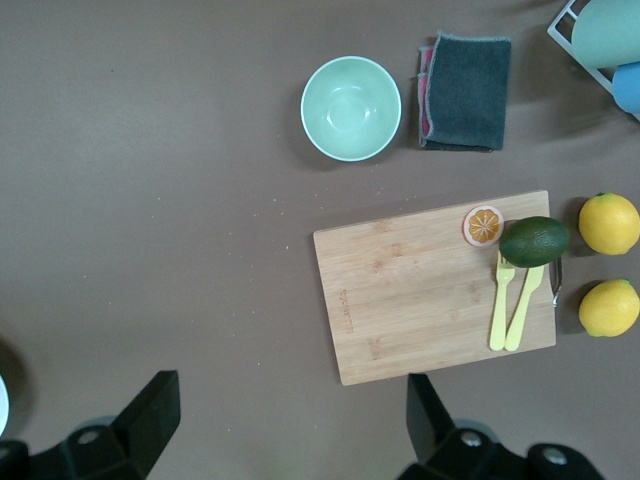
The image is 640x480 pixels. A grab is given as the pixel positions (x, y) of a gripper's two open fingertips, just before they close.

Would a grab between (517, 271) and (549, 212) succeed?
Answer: Yes

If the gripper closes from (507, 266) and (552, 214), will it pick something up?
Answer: Yes

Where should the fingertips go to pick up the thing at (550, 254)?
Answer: [[514, 271], [545, 209]]

